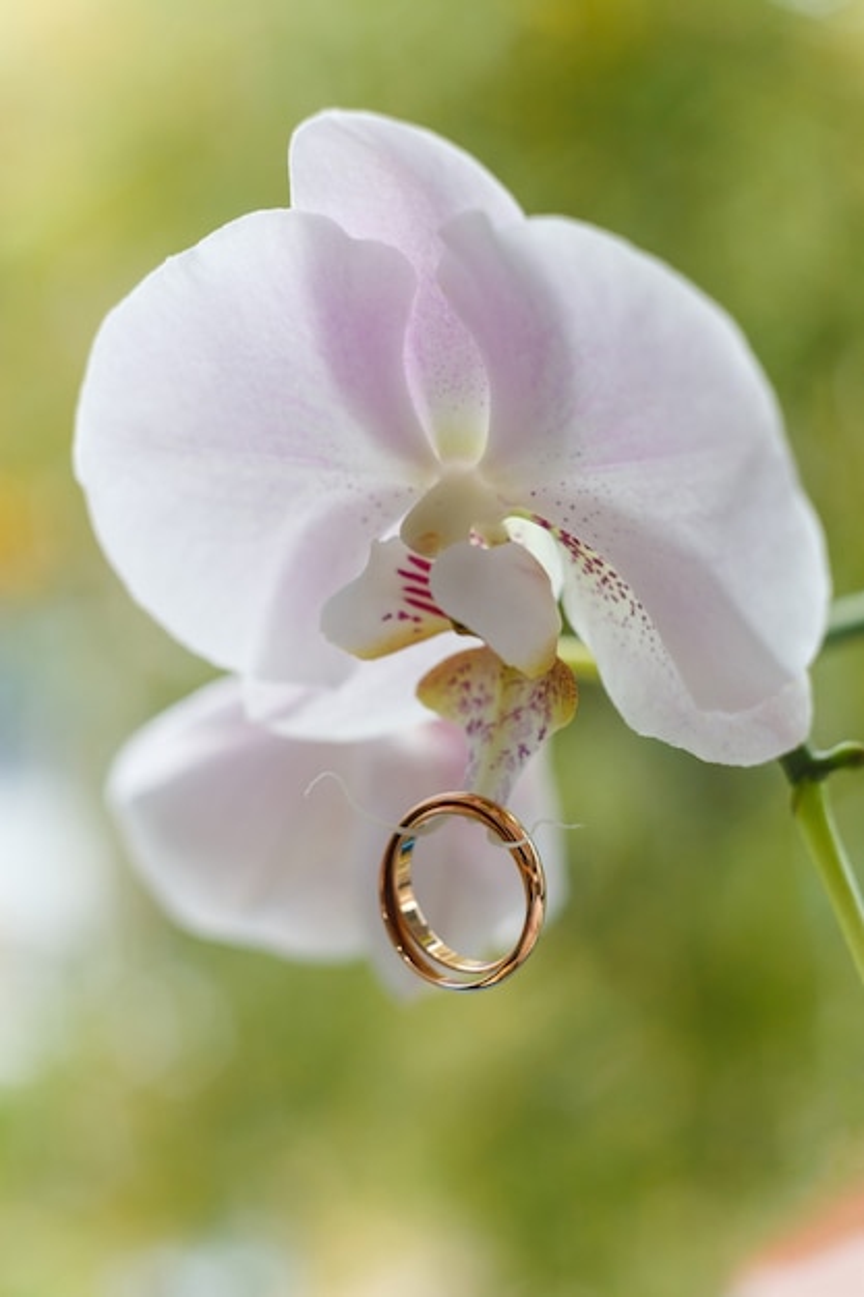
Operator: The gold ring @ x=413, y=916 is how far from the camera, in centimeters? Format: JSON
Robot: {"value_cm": 30}
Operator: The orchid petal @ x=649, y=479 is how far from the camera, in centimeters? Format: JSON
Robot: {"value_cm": 28}
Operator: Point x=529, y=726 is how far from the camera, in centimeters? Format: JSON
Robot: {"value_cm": 29}
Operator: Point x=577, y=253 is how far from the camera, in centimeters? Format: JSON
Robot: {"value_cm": 26}
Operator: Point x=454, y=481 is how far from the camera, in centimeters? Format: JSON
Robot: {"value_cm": 30}
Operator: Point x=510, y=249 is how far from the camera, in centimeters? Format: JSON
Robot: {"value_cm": 26}
